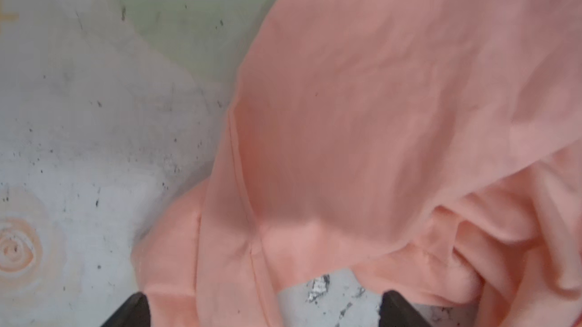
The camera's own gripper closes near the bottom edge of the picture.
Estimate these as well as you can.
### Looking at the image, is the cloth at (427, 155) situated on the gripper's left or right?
right

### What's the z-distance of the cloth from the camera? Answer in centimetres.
15.9 cm

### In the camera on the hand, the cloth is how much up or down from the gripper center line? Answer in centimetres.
up: 1.0 cm

